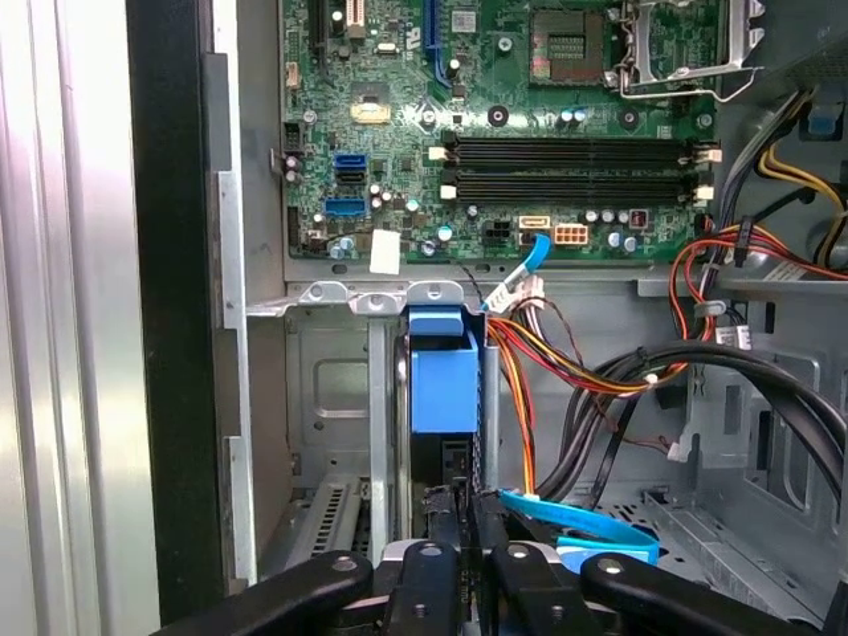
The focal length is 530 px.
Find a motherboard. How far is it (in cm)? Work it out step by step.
Location: (464, 126)
Endpoints: (284, 131), (712, 131)
Size in pixels = 712 − 284 = 428 px
Real size ≈ 24.3 cm
Depth = focal length × real size ÷ size in pixels = 530 × 24.3 ÷ 428 = 30.1 cm
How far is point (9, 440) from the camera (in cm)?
31.8
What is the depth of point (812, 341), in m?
0.228
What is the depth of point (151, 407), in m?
0.146
